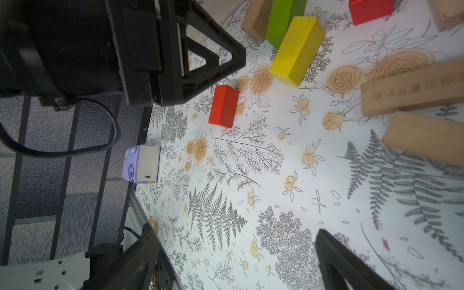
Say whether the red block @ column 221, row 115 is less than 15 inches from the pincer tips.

Yes.

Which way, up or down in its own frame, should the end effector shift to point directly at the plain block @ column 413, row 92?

Up.

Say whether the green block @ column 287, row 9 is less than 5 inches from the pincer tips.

No.

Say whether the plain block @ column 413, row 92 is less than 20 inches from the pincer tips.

Yes.

